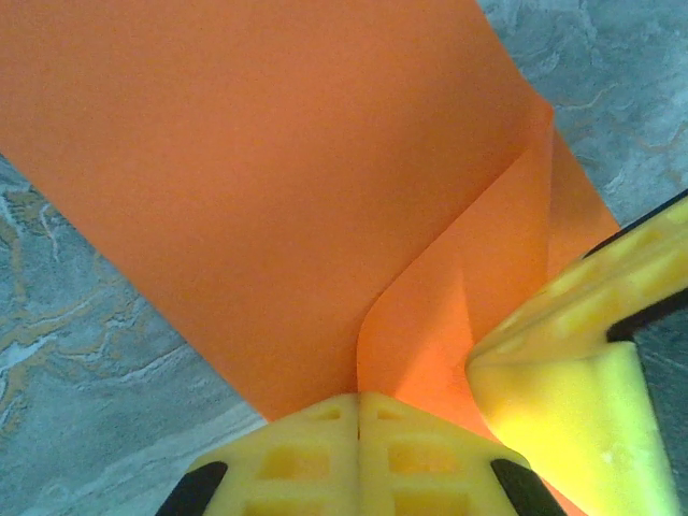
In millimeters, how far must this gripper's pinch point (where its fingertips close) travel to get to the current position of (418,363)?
18

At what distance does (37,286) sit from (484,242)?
9.2 centimetres

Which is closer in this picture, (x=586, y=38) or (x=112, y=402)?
(x=112, y=402)

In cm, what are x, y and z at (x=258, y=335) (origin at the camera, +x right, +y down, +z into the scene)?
(-1.9, 1.6, 8.8)

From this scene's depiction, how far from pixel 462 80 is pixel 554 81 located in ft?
0.086

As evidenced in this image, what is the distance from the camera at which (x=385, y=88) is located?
0.307ft

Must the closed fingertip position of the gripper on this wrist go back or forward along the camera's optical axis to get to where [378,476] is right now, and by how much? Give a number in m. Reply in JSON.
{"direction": "back", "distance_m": 0.034}

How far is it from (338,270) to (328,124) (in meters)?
0.032

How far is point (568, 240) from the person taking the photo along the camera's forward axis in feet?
0.346

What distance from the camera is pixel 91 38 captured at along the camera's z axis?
7.8 cm

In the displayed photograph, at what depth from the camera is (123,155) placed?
3.16 inches

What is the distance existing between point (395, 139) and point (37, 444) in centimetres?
9.4

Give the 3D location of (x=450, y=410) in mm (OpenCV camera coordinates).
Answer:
(23, 34, 95)

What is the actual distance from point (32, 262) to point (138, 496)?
1.96 inches

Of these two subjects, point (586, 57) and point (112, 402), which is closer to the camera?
point (112, 402)

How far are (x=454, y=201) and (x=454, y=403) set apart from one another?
46 millimetres

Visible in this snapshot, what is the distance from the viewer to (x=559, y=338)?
0.216ft

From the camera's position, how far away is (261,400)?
8.9cm

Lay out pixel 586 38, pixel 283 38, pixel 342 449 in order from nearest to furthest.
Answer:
pixel 342 449 → pixel 283 38 → pixel 586 38

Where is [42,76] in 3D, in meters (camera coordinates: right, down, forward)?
(-0.056, -0.033, 0.076)

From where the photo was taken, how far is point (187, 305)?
8.4 centimetres

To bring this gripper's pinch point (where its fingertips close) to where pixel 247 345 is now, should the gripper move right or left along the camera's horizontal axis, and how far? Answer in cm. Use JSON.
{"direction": "left", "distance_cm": 2.2}

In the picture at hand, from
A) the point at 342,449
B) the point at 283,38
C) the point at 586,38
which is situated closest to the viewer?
the point at 342,449

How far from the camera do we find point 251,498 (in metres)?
0.057

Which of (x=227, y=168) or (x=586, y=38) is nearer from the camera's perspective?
(x=227, y=168)

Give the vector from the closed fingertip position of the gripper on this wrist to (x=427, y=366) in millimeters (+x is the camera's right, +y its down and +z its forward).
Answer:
(16, -11, 1)

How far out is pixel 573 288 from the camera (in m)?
0.081
